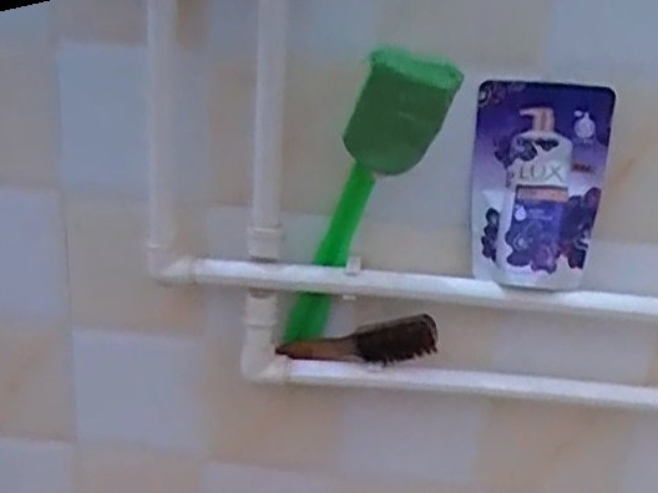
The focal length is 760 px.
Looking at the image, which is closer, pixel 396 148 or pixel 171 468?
pixel 396 148

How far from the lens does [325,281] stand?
0.69m

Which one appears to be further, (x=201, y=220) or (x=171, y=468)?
(x=171, y=468)

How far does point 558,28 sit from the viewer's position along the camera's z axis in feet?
2.19

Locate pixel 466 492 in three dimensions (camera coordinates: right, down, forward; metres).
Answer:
(0.144, 0.257, 0.796)

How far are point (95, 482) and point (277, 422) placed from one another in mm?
213

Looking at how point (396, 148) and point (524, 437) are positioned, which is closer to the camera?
point (396, 148)

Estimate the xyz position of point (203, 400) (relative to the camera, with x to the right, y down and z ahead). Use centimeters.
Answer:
(-12.4, 15.2, 75.2)

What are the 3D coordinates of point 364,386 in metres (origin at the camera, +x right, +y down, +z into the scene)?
(0.034, 0.134, 0.729)

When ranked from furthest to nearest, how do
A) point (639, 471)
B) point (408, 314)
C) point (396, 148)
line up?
1. point (639, 471)
2. point (408, 314)
3. point (396, 148)

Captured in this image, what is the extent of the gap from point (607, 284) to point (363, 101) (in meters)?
0.29

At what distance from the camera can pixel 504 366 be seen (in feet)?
2.37

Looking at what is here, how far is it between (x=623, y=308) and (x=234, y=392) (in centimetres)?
37.4

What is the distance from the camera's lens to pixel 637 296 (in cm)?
69.7

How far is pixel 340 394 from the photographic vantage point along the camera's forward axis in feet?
2.42

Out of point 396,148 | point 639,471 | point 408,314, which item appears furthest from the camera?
point 639,471

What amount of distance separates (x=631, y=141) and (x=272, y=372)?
386mm

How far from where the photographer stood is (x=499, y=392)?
0.73 m

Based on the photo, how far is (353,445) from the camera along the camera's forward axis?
775mm

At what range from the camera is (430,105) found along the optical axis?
58.6cm

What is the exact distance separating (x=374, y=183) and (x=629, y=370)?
11.96 inches

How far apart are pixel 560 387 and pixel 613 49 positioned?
1.033 feet

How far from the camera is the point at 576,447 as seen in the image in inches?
29.94
